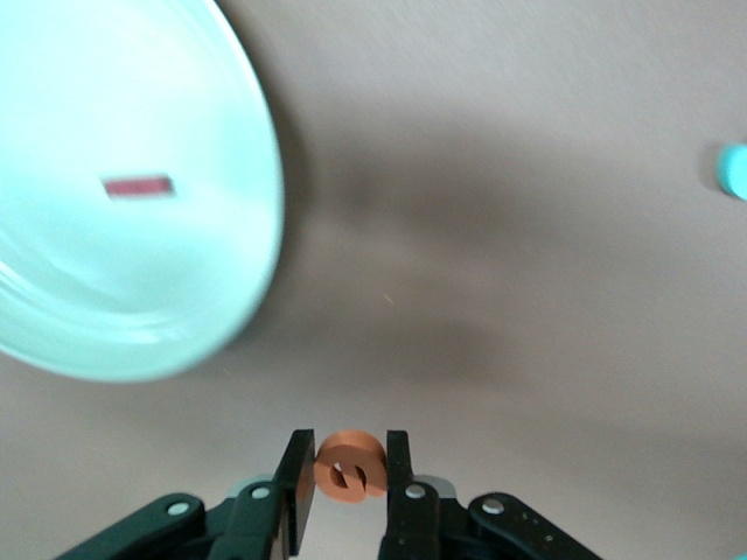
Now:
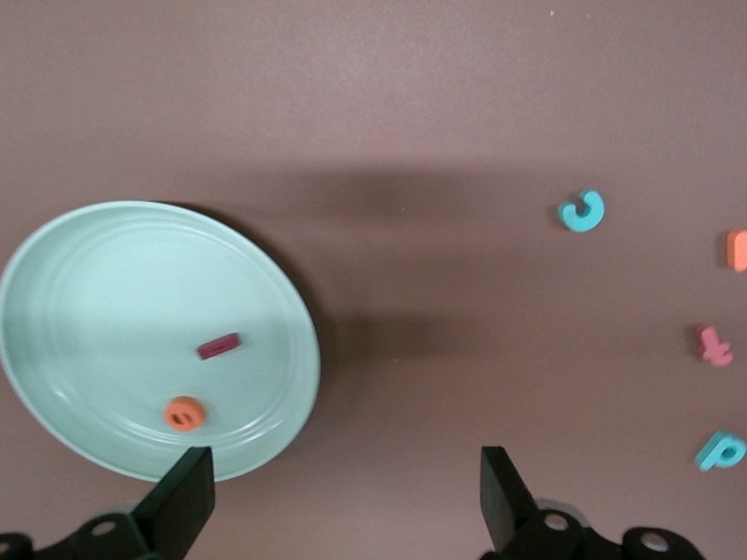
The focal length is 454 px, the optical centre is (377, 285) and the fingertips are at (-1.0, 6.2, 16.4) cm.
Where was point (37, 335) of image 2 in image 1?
out of view
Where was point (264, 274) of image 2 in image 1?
[238, 96]
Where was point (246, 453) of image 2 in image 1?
[117, 354]
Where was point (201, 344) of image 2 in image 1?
[115, 175]
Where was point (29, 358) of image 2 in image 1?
out of view
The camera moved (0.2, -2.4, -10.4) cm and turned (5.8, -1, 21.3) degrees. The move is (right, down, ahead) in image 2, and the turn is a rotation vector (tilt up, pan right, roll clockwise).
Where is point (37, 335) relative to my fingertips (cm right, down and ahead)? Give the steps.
In image 1: out of view, so can't triangulate
Depth ≈ 28.5 cm
Right of the camera ≈ -21.6 cm
Down from the camera ≈ 3.2 cm
Offset = (right, down, depth) - fingertips = (-21.6, 3.2, 28.5) - (-1.0, 6.2, 16.4) = (-20.6, -3.0, 12.1) cm
Is that point where the fingertips would close? no
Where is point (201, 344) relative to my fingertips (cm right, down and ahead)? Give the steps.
In image 1: (115, 175)
Lens distortion: small
Without the rotation = (115, 175) rotated by (-5.8, 1, -21.3) degrees = (114, 321)
Shift in x = 114 - 201 = -87 px
Pixels from centre = 114 - 377 = -263 px
Depth = (focal length * move right - pixels from centre * move ahead) / shift = (454 * 0.2 - (-263) * (-10.4)) / (-87) = (90.8 - 2735.2) / (-87) = -2644.4 / (-87) = 30.4 cm
Right of the camera = (x - centre x) * depth / focal length = (201 - 377) * 30.4 / 454 = -11.8 cm
Down from the camera = (y - centre y) * depth / focal length = (344 - 285) * 30.4 / 454 = 4.0 cm
Offset = (right, down, depth) - fingertips = (-11.8, 4.0, 30.4) - (-1.0, 6.2, 16.4) = (-10.8, -2.2, 14.0) cm
Is that point where the fingertips would close? no
